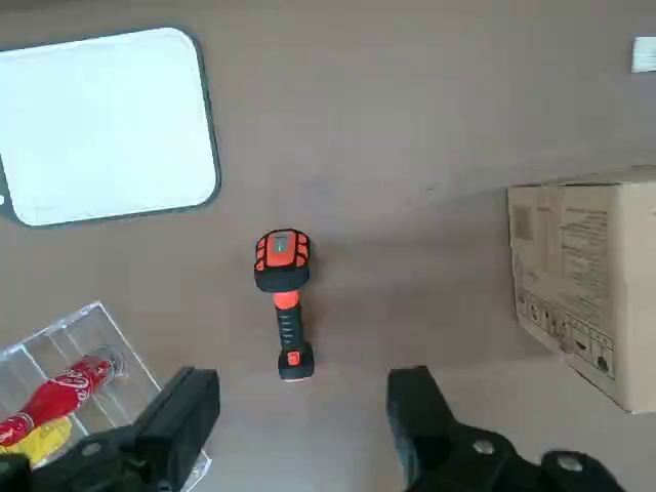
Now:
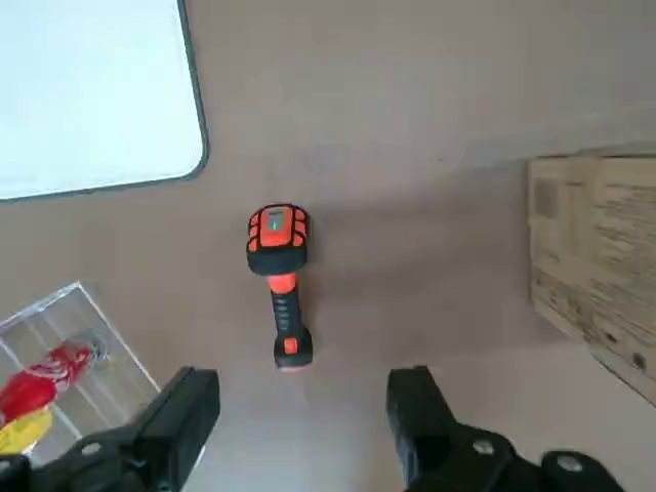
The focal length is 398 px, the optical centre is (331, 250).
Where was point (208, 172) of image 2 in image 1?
[220, 201]
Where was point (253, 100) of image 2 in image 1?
[261, 138]
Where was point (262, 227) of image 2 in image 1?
[269, 249]
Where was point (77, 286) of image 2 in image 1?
[98, 305]
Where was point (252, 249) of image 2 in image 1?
[259, 269]
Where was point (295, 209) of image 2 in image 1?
[298, 234]
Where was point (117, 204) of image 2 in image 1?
[138, 230]
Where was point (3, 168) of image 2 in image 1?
[39, 198]
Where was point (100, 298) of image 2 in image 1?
[119, 316]
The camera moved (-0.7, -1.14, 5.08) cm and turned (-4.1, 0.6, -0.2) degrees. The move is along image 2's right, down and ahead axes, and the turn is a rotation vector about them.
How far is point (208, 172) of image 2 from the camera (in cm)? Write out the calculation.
Same point in image 1: (220, 201)
Lens distortion: small
With the camera's turn undone = (220, 201) rotated by (4.1, -0.6, 0.2) degrees = (214, 171)
Shift in x = 214 - 208 = 6 px, too small to triangulate
Depth ≈ 50.2 cm
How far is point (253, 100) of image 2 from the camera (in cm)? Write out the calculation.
Same point in image 1: (261, 138)
Lens distortion: small
With the camera's turn undone = (261, 138) rotated by (4.1, -0.6, 0.2) degrees = (255, 106)
Shift in y = 106 - 100 = 6 px, too small to triangulate
Depth ≈ 48.2 cm
